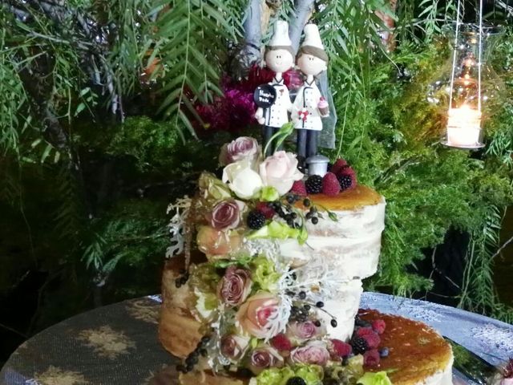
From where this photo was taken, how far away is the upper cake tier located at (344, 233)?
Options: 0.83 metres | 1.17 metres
1.17 metres
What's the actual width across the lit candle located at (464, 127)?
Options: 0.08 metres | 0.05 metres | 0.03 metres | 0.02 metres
0.05 metres
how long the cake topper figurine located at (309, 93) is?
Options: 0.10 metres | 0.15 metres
0.15 metres
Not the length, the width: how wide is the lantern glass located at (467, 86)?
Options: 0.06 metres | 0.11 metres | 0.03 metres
0.11 metres
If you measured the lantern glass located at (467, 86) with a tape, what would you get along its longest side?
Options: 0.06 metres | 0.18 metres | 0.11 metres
0.18 metres
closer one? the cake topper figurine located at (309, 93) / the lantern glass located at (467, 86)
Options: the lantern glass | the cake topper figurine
the cake topper figurine
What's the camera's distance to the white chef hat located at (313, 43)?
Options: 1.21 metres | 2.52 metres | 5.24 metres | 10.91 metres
1.21 metres
